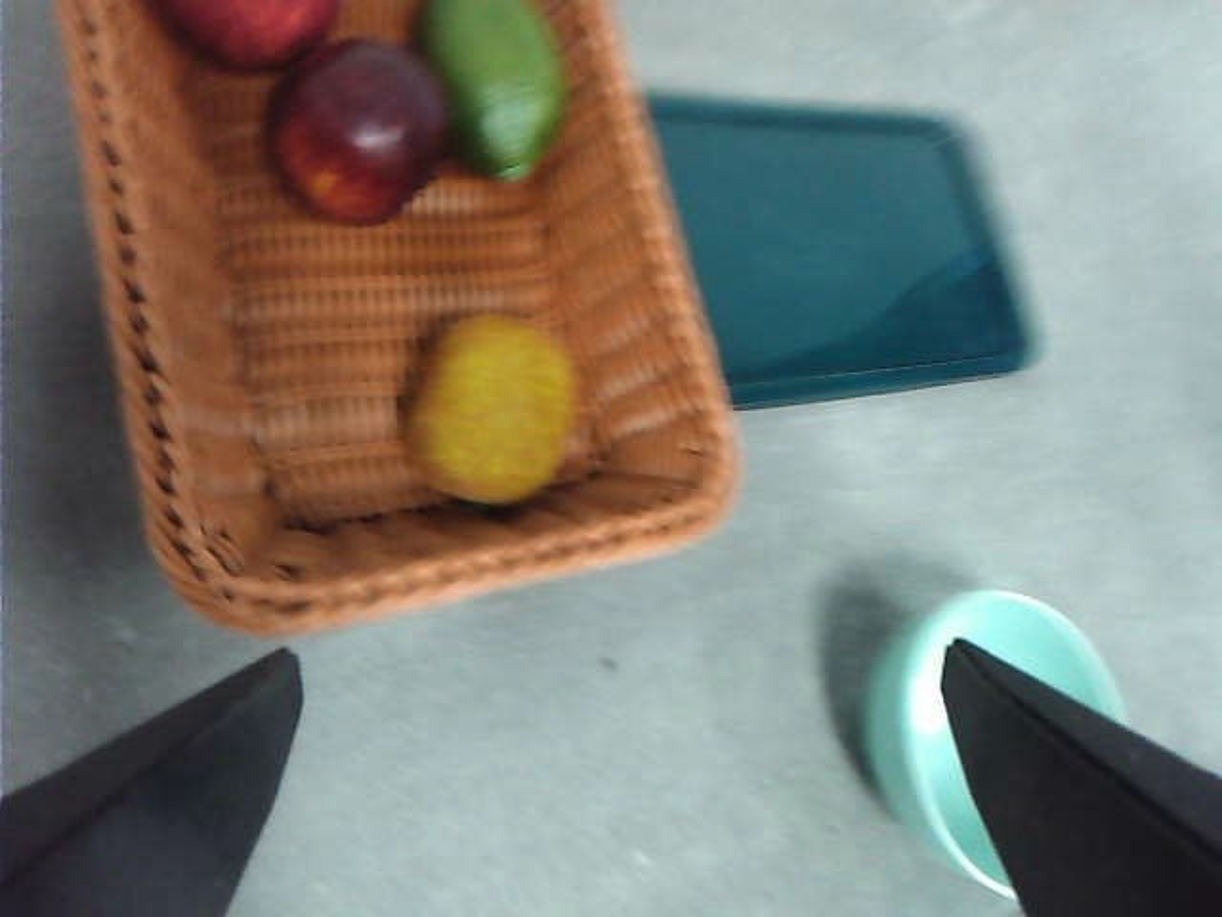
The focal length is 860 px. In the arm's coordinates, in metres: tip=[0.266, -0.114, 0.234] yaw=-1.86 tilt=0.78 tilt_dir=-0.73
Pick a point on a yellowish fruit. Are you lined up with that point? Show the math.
Yellowish fruit: pixel (493, 405)
Where the gripper would land if lowered vertically: (398, 725)
Error right in the image ≈ 0.016 m
Error up in the image ≈ 0.104 m
Image right, in the arm's axes = (cos(yaw), sin(yaw)) = (cos(-1.86), sin(-1.86)) = (-0.285, -0.958)
Image up, in the arm's axes = (-sin(yaw), cos(yaw)) = (0.958, -0.285)
Move = error right · image right + error up · image up = 0.016 · (-0.285, -0.958) + 0.104 · (0.958, -0.285) = (0.095, -0.045) m
New position = tip + move = (0.266, -0.114) + (0.095, -0.045) = (0.361, -0.159) m
Length of the move = √(0.095² + (-0.045)²) = 0.105 m
Lined up (within 0.02 m)? 0.105 ≥ 0.02, so no
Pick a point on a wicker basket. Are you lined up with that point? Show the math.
Wicker basket: pixel (692, 409)
Where the gripper would land if lowered vertically: (398, 725)
Error right in the image ≈ 0.092 m
Error up in the image ≈ 0.113 m
Image right, in the arm's axes = (cos(yaw), sin(yaw)) = (cos(-1.86), sin(-1.86)) = (-0.285, -0.958)
Image up, in the arm's axes = (-sin(yaw), cos(yaw)) = (0.958, -0.285)
Move = error right · image right + error up · image up = 0.092 · (-0.285, -0.958) + 0.113 · (0.958, -0.285) = (0.082, -0.120) m
New position = tip + move = (0.266, -0.114) + (0.082, -0.120) = (0.348, -0.234) m
Length of the move = √(0.082² + (-0.120)²) = 0.145 m
Lined up (within 0.02 m)? 0.145 ≥ 0.02, so no
